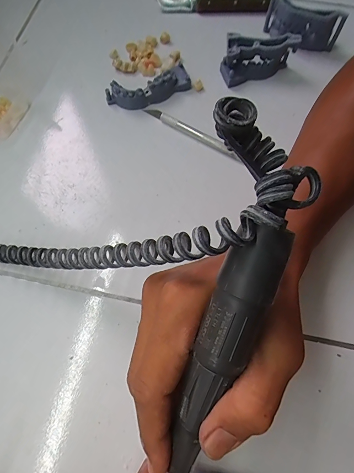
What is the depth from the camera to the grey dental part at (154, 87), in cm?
31.5
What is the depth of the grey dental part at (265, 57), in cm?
31.3
